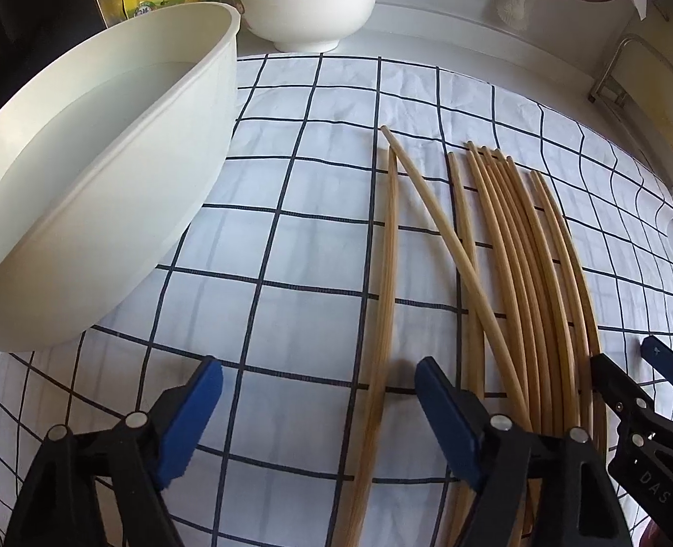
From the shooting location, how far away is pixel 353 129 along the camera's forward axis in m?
0.181

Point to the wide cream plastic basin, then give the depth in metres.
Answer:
(88, 188), 0.061 metres

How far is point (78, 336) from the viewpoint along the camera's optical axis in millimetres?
115

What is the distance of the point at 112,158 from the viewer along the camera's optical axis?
0.063 meters

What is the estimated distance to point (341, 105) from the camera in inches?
7.44

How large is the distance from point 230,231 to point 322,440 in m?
0.107

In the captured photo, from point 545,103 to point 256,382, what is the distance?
405mm

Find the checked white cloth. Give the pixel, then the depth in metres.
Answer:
(299, 226), 0.147 metres

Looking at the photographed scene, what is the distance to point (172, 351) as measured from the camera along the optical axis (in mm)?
118

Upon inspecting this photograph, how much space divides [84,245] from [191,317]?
63 millimetres

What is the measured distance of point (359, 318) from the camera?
0.424 feet

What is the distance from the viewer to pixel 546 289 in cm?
13.8

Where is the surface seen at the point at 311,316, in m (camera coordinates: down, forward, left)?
(0.019, 0.129, 0.011)

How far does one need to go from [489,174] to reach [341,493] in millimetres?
197

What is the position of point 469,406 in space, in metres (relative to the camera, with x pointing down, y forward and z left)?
(0.040, 0.079, -0.041)

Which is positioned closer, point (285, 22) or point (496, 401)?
point (496, 401)

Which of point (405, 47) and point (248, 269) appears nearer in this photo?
point (248, 269)

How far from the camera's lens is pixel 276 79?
7.82 inches

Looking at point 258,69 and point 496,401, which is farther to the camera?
point 258,69
